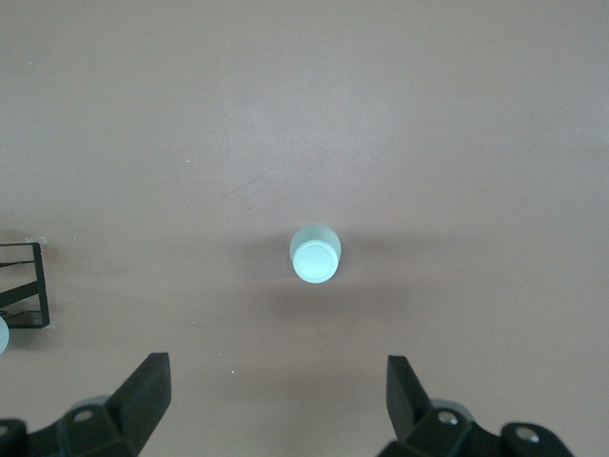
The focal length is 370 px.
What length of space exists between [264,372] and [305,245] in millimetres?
244

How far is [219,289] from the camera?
0.56m

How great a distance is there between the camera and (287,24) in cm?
50.1

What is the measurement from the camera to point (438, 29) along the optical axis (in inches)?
19.64

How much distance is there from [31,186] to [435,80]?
0.60 m

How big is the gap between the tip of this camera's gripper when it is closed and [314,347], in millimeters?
420

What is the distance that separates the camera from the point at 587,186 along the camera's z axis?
1.724ft

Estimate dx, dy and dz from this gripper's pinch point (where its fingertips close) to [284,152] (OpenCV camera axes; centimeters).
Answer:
(-2.2, -17.0, 36.2)

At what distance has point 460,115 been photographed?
0.52 metres

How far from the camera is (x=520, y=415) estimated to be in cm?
57.6

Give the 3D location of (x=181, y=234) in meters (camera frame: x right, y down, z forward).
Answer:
(-0.186, 0.007, 0.544)

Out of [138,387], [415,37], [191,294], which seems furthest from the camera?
[191,294]

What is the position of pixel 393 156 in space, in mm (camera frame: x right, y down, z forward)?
(123, -104, 524)

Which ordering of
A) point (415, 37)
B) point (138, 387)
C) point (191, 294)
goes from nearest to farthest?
point (138, 387) → point (415, 37) → point (191, 294)

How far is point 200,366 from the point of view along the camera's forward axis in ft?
1.88

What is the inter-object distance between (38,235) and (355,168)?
482mm

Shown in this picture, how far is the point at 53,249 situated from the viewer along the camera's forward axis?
1.804 feet

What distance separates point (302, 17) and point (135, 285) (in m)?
0.46

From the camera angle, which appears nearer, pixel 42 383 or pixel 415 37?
pixel 415 37

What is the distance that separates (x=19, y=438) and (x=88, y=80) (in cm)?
54.6

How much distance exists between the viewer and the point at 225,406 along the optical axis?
581 millimetres

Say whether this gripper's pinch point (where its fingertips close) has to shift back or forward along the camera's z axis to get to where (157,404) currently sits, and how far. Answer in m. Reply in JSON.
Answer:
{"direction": "back", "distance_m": 0.026}

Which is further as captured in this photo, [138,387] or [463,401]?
[463,401]

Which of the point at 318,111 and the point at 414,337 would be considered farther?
the point at 414,337

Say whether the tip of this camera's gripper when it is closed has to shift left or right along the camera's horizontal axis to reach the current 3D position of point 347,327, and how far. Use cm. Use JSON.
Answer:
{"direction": "right", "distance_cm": 7.3}

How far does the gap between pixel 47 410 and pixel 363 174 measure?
0.62 m

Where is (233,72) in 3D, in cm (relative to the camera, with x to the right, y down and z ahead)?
(-10.2, -21.9, 51.1)
